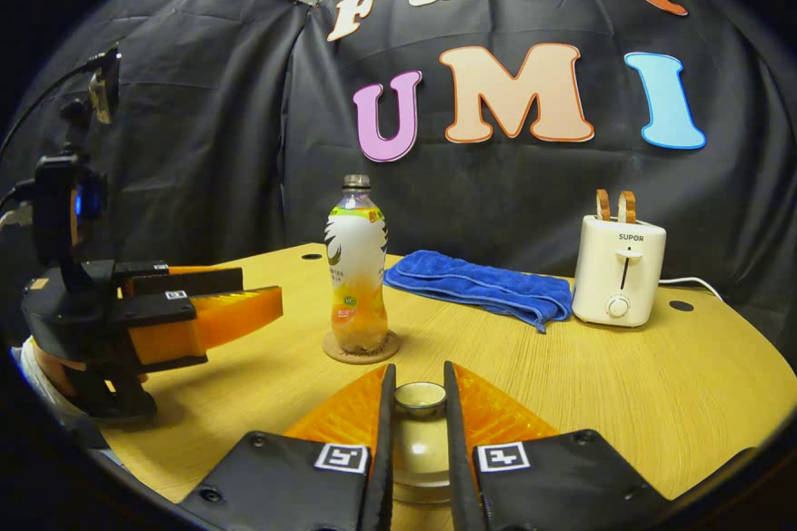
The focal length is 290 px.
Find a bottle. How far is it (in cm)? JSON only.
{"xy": [354, 227], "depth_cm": 25.6}
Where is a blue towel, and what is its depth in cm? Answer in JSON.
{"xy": [528, 297], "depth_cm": 42.3}
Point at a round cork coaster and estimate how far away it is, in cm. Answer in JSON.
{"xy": [354, 358], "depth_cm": 28.6}
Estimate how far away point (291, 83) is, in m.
1.06
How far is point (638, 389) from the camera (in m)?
0.20
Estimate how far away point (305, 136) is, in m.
1.05
